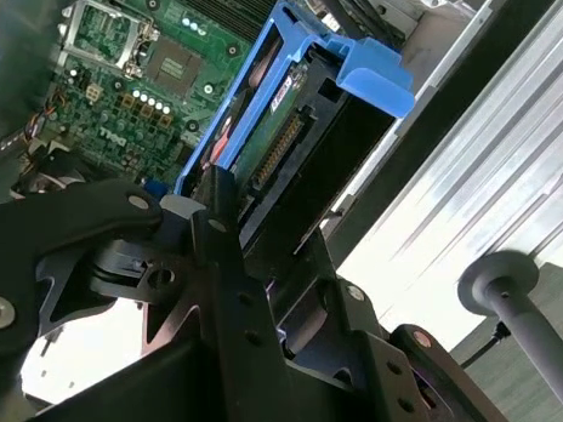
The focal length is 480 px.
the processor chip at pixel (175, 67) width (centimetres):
4
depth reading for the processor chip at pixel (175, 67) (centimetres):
41
